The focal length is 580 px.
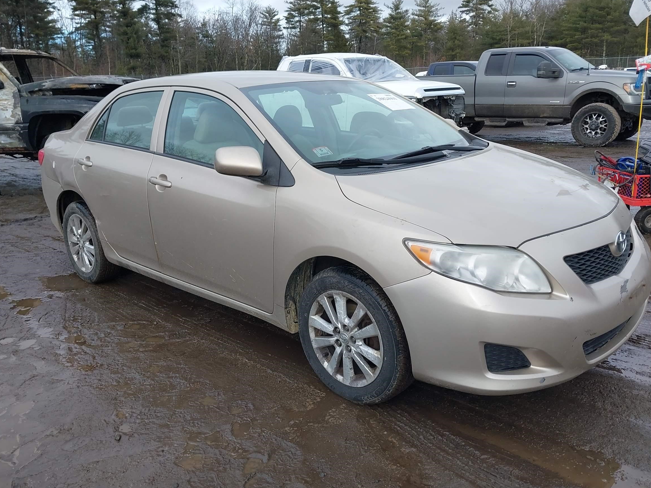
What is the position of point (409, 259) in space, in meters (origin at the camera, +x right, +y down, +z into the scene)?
(0.39, 0.07, 2.68)

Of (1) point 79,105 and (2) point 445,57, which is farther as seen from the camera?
(2) point 445,57

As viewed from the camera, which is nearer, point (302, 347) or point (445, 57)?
point (302, 347)

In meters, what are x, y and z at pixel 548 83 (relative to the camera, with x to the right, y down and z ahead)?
(4.84, -3.48, 12.67)

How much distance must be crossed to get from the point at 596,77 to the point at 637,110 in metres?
1.06

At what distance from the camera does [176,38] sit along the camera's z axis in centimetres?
4701

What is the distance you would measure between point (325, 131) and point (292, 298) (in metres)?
1.05

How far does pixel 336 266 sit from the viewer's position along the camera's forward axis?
10.0 ft

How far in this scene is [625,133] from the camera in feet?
41.6

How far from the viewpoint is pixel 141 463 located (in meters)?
2.70

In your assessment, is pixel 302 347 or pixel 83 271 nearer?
pixel 302 347

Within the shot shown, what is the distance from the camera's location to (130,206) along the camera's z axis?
4.21 meters

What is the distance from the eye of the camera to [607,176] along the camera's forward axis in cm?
613

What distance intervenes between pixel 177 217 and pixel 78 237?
5.41ft

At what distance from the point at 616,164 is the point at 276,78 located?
4121mm

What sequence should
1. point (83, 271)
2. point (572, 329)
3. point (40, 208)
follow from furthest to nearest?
point (40, 208)
point (83, 271)
point (572, 329)

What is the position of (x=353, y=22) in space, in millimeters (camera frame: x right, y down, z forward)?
(2712, -21444, 56604)

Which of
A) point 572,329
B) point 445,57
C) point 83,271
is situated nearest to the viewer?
point 572,329

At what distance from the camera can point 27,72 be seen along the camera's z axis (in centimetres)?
1048

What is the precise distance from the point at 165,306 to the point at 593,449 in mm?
3138

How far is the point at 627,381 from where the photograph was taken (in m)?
3.19

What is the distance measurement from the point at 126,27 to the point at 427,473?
50.4m

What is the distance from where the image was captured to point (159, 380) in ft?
11.3
